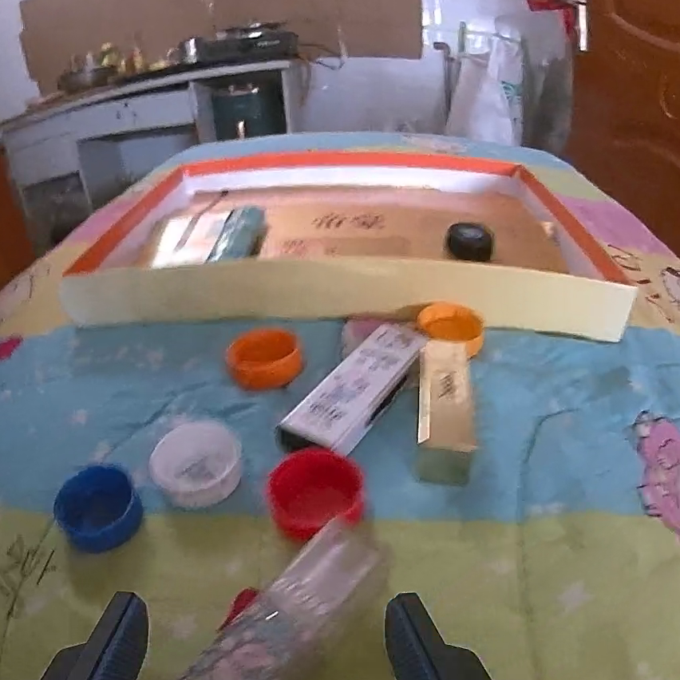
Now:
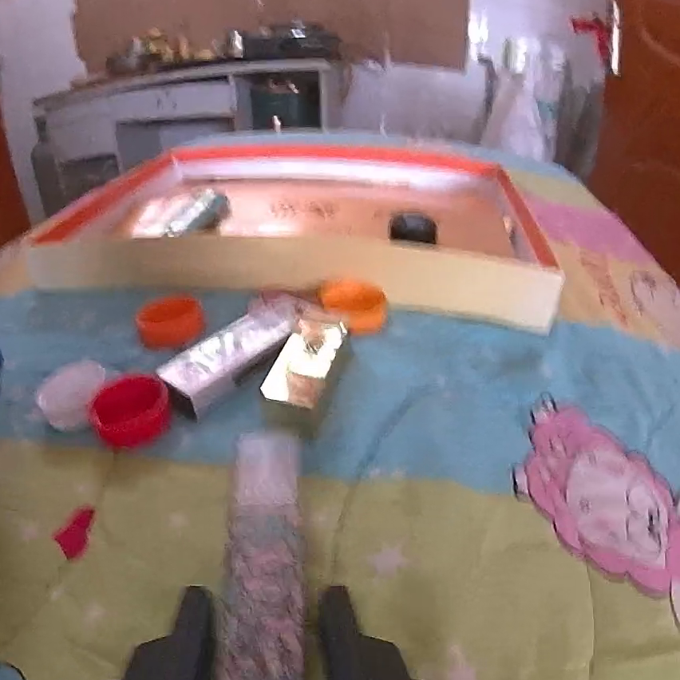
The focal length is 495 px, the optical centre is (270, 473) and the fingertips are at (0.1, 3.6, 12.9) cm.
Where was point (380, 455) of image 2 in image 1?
[532, 491]
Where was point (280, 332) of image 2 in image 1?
[402, 367]
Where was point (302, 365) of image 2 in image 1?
[447, 404]
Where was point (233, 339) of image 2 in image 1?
[354, 378]
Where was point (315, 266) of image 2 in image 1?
[400, 290]
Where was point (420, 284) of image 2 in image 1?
[506, 303]
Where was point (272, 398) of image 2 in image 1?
[429, 444]
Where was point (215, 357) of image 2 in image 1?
[340, 400]
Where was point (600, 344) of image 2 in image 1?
[662, 350]
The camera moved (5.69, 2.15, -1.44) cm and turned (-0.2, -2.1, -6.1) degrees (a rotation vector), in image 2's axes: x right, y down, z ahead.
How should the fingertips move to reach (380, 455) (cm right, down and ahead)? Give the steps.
Same point in image 1: (532, 491)
Lens distortion: too large to triangulate
Estimated depth ≈ 16.2 cm
Right of the camera = (x − centre x) × depth / focal length = (380 − 270) × 16.2 / 495 = 3.6 cm
Down from the camera = (y − centre y) × depth / focal length = (455 − 473) × 16.2 / 495 = -0.6 cm
Offset = (right, down, depth) − fingertips = (3.6, -0.6, 16.2) − (0.1, 3.6, 12.9) = (3.5, -4.2, 3.3) cm
Would closing now pinch that exact spot? no
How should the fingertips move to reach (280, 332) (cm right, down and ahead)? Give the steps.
Same point in image 1: (402, 367)
Lens distortion: small
Without the rotation = (402, 367) rotated by (0.2, 2.1, 6.1) degrees = (432, 380)
Parallax in x = 432 − 280 = 152 px
Pixels from centre = 432 − 270 = 162 px
Depth = (focal length × move right − pixels from centre × move ahead) / parallax = (495 × 5.69 − 162 × (-1.44)) / 152 = (2816.55 − (-233.28)) / 152 = 3049.83 / 152 = 20.1 cm
Right of the camera ≈ 0.4 cm
Down from the camera ≈ -5.9 cm
Offset = (right, down, depth) − fingertips = (0.4, -5.9, 20.1) − (0.1, 3.6, 12.9) = (0.3, -9.5, 7.2) cm
Would closing now pinch that exact spot? no
